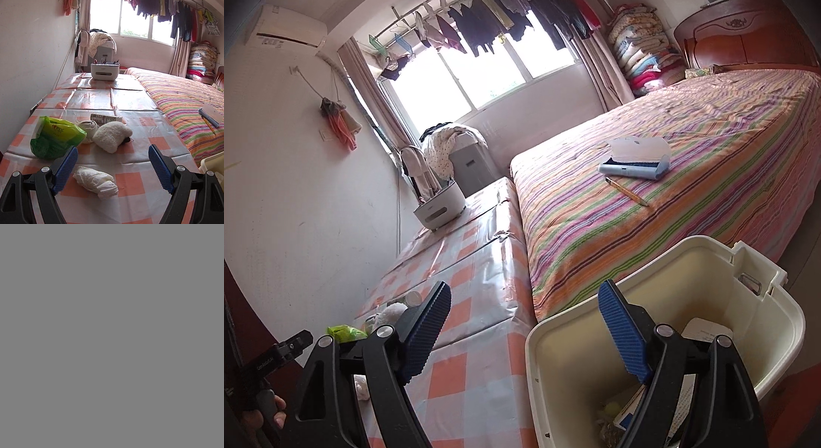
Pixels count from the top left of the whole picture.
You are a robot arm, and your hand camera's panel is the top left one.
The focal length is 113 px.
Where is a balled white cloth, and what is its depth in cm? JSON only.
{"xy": [88, 127], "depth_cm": 29.4}
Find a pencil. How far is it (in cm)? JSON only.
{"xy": [209, 124], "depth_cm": 38.9}
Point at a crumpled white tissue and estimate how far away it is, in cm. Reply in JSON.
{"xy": [95, 181], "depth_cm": 17.1}
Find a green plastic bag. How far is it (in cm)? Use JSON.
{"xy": [56, 136], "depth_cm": 23.6}
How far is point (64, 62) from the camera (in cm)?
109.2
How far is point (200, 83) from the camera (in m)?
1.391
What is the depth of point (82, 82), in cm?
72.9
